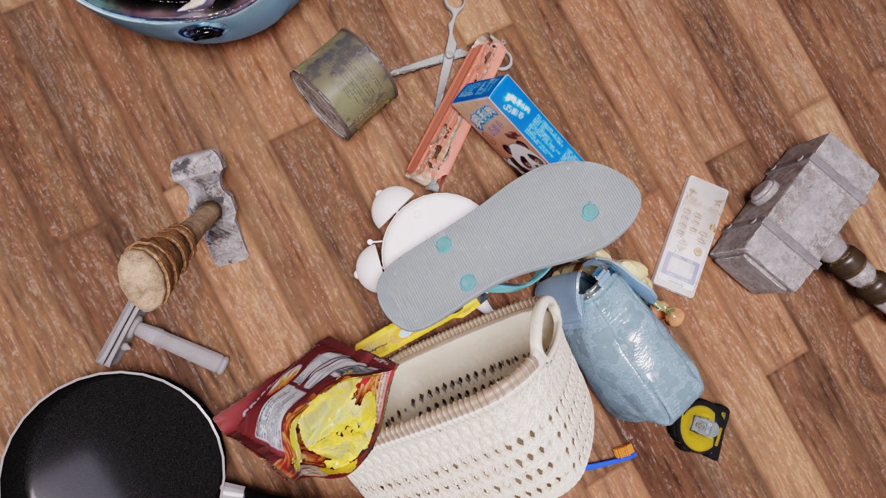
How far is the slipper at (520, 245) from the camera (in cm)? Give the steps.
Edge pixels: (377, 298), (633, 183)
Actual size across the line of sight ≈ 27.4 cm
Apparent size = √((633 - 377)² + (298 - 183)²) = 281 px
Focal length ≈ 640 px
Depth = focal length × actual size / apparent size = 640 × 27.4 / 281 = 62.4 cm
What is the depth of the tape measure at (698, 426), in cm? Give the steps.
Edge pixels: (667, 426), (722, 442)
Actual size across the line of sight ≈ 6.3 cm
Apparent size = √((722 - 667)² + (442 - 426)²) = 57 px
Depth = focal length × actual size / apparent size = 640 × 6.3 / 57 = 70.7 cm
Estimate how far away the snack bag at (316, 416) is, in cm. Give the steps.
Edge pixels: (263, 458), (396, 364)
Actual size across the line of sight ≈ 14.5 cm
Apparent size = √((396 - 263)² + (458 - 364)²) = 163 px
Depth = focal length × actual size / apparent size = 640 × 14.5 / 163 = 56.9 cm
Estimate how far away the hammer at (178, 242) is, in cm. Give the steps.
Edge pixels: (117, 269), (235, 203)
Actual size across the line of sight ≈ 11.2 cm
Apparent size = √((235 - 117)² + (269 - 203)²) = 135 px
Depth = focal length × actual size / apparent size = 640 × 11.2 / 135 = 53.1 cm
